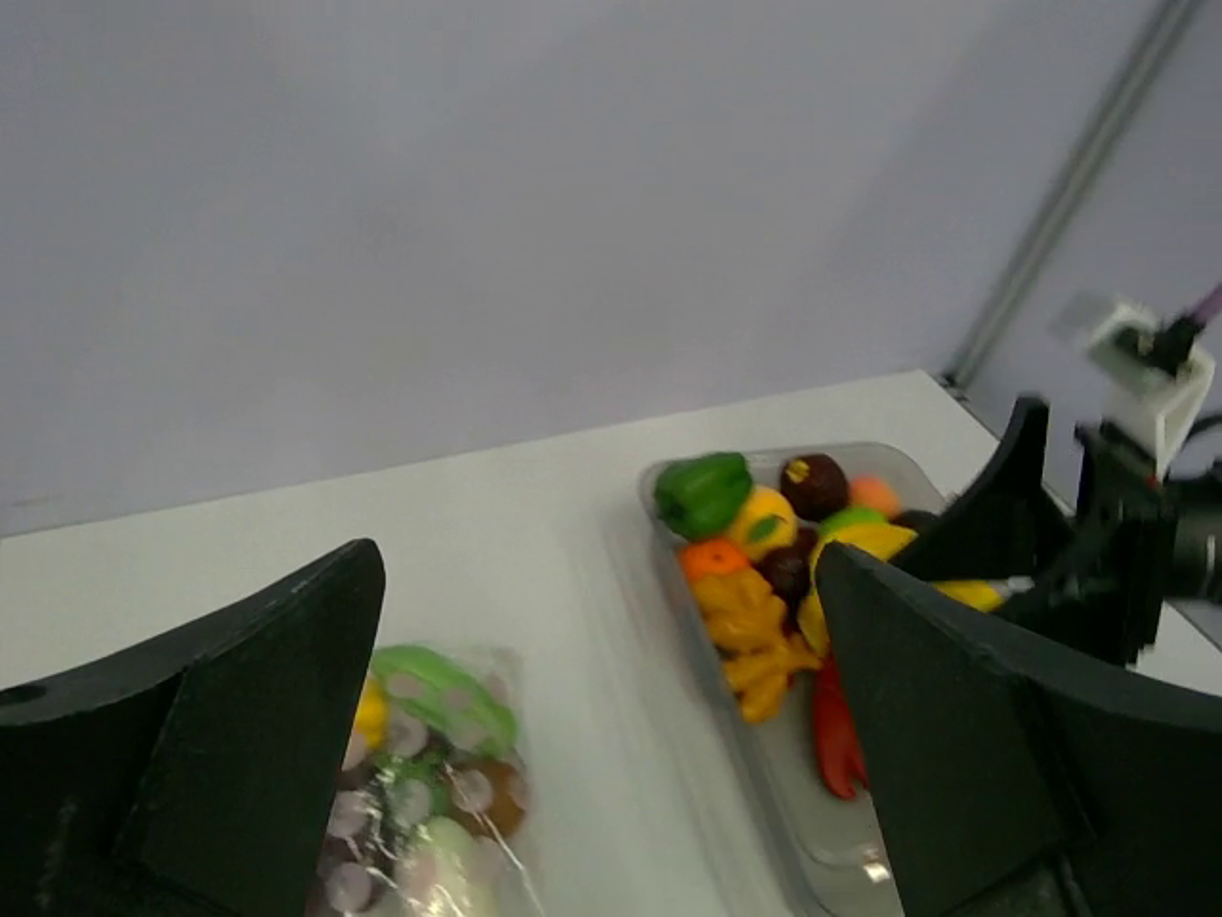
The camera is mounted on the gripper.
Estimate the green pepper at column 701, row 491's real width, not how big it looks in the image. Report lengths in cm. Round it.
Approximately 9 centimetres
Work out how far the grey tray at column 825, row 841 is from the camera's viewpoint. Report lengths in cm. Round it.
Approximately 57 centimetres
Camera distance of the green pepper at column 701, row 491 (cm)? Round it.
Approximately 65 centimetres
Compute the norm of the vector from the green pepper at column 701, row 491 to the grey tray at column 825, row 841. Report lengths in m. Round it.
Approximately 0.29 metres
